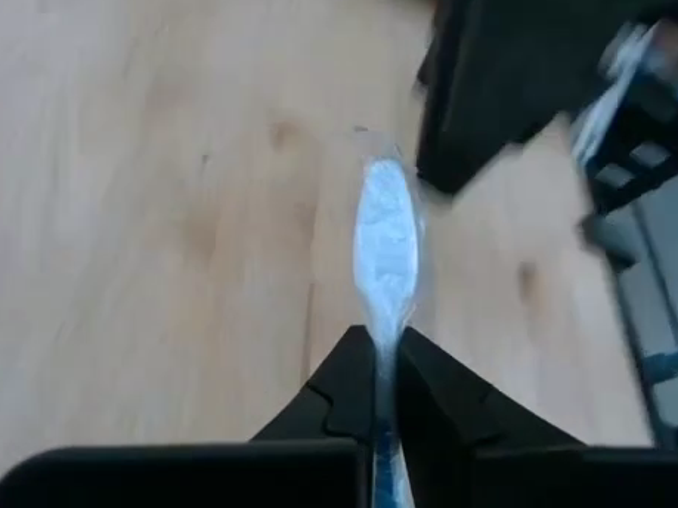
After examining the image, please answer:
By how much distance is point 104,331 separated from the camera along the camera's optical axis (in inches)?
6.89

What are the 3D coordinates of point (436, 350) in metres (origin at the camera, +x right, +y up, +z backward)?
(0.019, -0.019, -0.092)

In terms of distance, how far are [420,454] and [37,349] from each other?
14.4 centimetres

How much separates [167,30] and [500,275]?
0.236 m

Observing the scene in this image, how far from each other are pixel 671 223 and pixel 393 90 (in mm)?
2712

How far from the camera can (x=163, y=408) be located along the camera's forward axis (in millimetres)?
172

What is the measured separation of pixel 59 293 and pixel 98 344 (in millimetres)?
24

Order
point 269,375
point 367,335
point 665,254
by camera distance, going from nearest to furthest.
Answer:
1. point 367,335
2. point 269,375
3. point 665,254

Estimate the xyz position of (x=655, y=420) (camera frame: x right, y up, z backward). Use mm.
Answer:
(198, -104, -296)

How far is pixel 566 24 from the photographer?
9.4 centimetres

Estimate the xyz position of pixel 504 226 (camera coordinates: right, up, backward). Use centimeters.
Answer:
(11.0, 1.8, -31.8)

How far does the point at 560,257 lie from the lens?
0.331 m

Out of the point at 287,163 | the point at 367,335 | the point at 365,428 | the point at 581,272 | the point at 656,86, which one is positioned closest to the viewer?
the point at 365,428

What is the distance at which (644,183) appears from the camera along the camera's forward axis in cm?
58.5

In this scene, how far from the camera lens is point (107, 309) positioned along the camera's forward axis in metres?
0.179

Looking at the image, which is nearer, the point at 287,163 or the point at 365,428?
the point at 365,428

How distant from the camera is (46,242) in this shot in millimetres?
180

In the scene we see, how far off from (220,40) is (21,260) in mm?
167

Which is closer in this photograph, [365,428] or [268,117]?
[365,428]

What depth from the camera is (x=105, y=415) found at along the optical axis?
0.534ft

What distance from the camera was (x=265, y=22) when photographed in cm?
30.0

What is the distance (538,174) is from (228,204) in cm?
25.4

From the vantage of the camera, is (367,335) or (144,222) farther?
(144,222)
